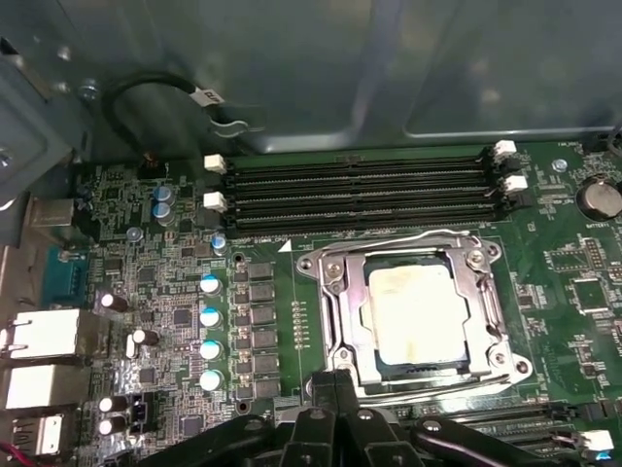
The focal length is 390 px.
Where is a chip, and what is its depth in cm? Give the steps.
Position in the image: (266, 388)
Edges: (255, 388), (279, 388)
Span in the image = 279 - 255 = 24 px
Real span ≈ 1.0 cm
Distance = focal length × real span / span in the image = 390 × 1.0 / 24 = 16.2 cm
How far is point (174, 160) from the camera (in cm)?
20.3
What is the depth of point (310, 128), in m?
0.196
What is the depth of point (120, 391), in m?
0.162
